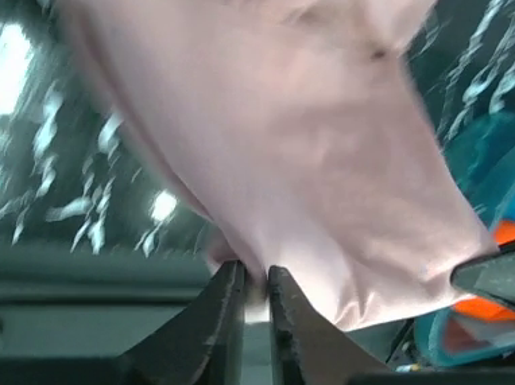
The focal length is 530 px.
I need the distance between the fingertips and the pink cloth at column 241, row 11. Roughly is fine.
17 centimetres
